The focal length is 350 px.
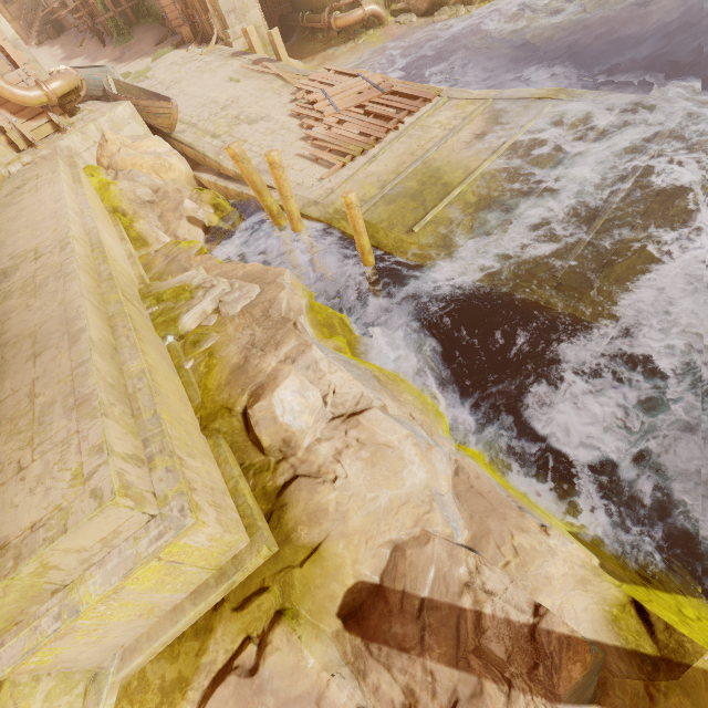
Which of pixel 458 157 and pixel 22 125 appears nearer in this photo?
pixel 458 157

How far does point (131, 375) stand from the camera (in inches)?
144

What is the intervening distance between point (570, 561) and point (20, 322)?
645 cm

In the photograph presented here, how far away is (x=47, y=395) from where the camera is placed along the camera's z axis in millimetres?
3168

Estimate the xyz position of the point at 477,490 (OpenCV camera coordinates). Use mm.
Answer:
(1322, 1464, 3793)

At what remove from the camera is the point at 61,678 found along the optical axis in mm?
2680

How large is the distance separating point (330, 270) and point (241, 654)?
25.9 ft

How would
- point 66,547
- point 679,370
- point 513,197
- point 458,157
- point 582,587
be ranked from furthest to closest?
point 458,157, point 513,197, point 679,370, point 582,587, point 66,547

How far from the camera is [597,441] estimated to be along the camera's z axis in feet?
16.8

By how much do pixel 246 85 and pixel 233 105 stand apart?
1562mm

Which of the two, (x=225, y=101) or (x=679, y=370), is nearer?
(x=679, y=370)

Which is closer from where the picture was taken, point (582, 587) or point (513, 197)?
point (582, 587)

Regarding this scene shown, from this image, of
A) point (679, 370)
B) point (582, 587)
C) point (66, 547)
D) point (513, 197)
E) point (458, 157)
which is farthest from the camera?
point (458, 157)

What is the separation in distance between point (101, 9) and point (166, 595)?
29.1 metres

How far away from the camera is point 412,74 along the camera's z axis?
15.7 metres

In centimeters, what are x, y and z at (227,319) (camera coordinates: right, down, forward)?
(-199, -55, 557)

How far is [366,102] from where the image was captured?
1159 centimetres

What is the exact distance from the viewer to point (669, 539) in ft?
14.0

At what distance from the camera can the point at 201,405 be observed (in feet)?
14.5

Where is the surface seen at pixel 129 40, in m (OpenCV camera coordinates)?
(-12.58, -17.61, 19.88)

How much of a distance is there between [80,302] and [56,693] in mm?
3544

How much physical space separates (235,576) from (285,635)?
2.08 feet

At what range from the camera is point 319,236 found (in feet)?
31.4
